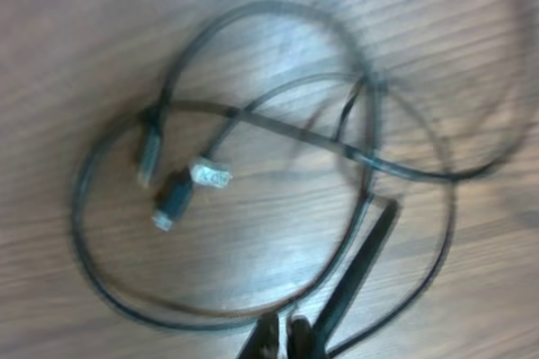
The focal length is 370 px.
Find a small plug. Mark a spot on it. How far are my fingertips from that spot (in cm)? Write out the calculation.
Where the fingertips would meet: pixel (286, 333), depth ≈ 9.5 cm
Small plug: pixel (171, 202), depth ≈ 20.6 cm
Ahead = object depth − fingertip depth = 20.6 − 9.5 = 11.1 cm
Right of the fingertips ≈ -6.5 cm
Down from the fingertips ≈ -3.4 cm
Total distance = √(ahead² + right² + down²) = √(11.1² + (-6.5)² + (-3.4)²) = 13.3 cm
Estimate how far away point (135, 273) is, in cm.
21.9
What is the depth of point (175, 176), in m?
0.20
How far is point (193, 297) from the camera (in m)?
0.23
